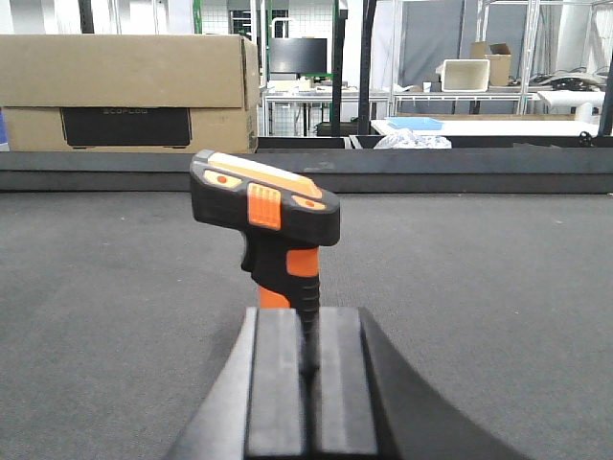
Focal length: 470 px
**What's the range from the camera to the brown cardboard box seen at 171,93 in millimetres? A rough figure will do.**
approximately 909 millimetres

